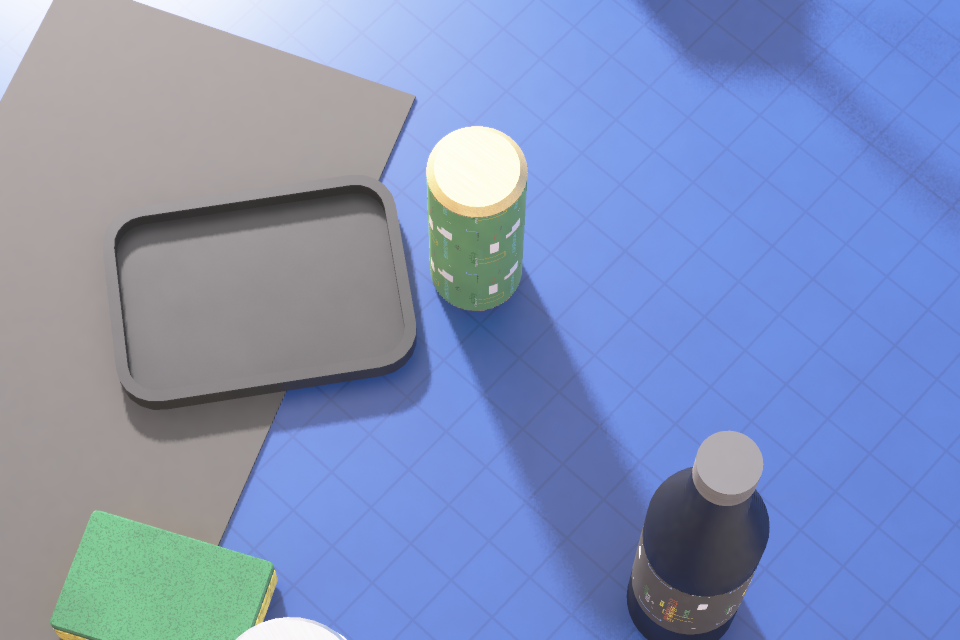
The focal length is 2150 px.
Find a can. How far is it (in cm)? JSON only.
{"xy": [476, 217], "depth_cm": 111.3}
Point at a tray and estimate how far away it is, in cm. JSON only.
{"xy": [258, 292], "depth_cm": 123.1}
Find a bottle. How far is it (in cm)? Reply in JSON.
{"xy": [700, 543], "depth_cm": 100.8}
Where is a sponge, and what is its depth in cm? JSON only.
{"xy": [158, 586], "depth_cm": 113.9}
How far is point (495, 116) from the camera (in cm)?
128.1
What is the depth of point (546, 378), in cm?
121.8
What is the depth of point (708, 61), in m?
1.297
